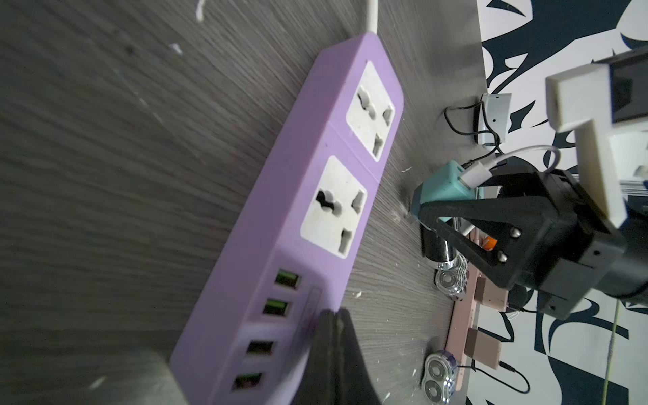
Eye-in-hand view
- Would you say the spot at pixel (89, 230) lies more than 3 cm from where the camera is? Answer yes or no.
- yes
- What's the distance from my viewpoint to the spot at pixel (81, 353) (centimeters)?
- 6.4 cm
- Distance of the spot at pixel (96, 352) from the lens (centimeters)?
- 6.7 cm
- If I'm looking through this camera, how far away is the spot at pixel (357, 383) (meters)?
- 0.062 m
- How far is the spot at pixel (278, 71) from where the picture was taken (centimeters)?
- 10.5 cm
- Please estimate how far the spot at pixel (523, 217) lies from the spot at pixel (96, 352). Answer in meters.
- 0.209 m
